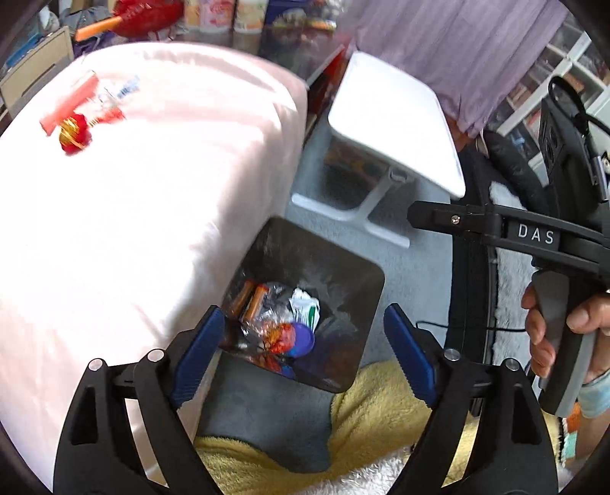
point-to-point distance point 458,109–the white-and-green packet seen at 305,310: 169.1 cm
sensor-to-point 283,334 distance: 42.1 cm
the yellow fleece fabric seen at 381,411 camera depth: 31.6 cm
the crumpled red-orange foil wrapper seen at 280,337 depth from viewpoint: 41.9 cm
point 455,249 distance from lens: 69.8 cm
